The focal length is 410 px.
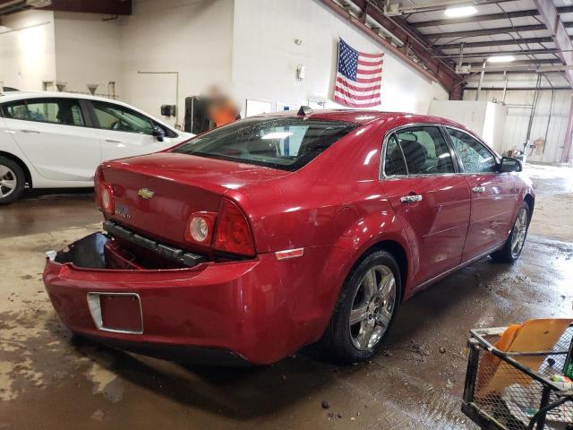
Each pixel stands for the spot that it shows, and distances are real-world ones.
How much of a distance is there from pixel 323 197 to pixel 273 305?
527mm

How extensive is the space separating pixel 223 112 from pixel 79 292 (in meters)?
6.84

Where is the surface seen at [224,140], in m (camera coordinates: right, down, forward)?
(-0.38, -0.46, 2.53)

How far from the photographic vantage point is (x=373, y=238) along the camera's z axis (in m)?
2.01

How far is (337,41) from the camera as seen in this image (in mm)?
10812

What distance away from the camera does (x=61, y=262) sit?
2074 mm

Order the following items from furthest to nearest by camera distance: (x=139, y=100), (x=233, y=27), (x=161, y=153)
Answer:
1. (x=139, y=100)
2. (x=233, y=27)
3. (x=161, y=153)

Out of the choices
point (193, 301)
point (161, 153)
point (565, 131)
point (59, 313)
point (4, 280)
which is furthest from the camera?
point (565, 131)

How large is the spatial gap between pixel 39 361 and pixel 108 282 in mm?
739

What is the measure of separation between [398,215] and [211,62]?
23.7 feet

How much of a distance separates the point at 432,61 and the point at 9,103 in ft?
51.3

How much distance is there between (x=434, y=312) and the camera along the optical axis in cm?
298

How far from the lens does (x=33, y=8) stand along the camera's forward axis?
9.57m

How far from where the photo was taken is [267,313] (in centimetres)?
160

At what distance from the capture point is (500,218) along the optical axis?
346 centimetres

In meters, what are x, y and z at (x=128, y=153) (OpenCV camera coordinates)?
(-2.23, -0.87, 5.82)

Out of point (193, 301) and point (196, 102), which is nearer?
point (193, 301)

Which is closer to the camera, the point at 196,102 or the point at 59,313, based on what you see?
the point at 59,313

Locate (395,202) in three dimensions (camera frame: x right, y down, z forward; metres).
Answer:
(0.58, -0.06, 2.20)

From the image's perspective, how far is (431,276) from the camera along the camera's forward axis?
8.85 feet

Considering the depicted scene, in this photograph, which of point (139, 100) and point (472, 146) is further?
point (139, 100)

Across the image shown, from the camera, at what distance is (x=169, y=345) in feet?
5.47

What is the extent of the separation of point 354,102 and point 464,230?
31.0ft
